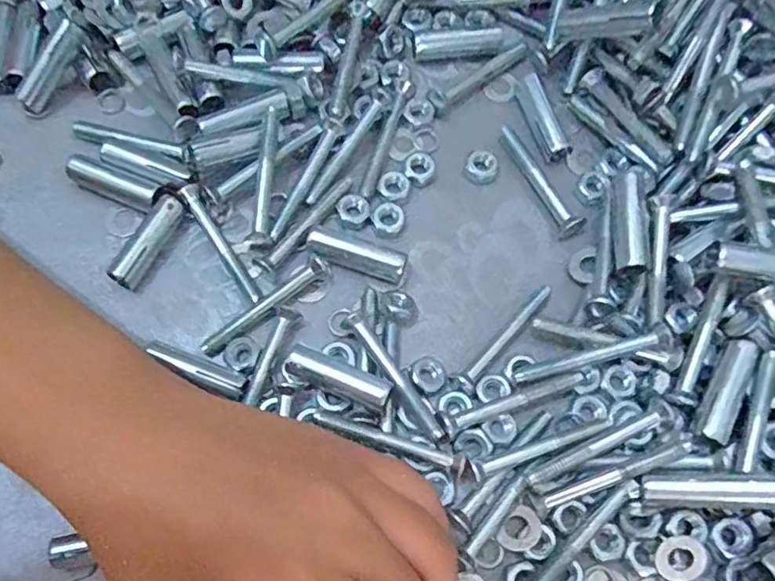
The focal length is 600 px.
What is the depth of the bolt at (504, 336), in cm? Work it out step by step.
Edge pixels: (550, 289), (465, 383)
Physical size ≈ 4.9 cm
Size in the image = sqrt((550 - 465)^2 + (383 - 289)^2) = 127 px
Depth = focal length * physical size / size in the image = 600 * 4.9 / 127 = 23.1 cm
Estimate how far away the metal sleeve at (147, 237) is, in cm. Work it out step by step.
Edge pixels: (179, 200), (118, 284)
Physical size ≈ 4.1 cm
Size in the image = sqrt((179 - 118)^2 + (284 - 200)^2) = 104 px
Depth = focal length * physical size / size in the image = 600 * 4.1 / 104 = 23.7 cm
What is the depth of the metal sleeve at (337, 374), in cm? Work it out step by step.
Edge pixels: (286, 358), (388, 398)
Physical size ≈ 4.0 cm
Size in the image = sqrt((388 - 286)^2 + (398 - 358)^2) = 110 px
Depth = focal length * physical size / size in the image = 600 * 4.0 / 110 = 21.8 cm
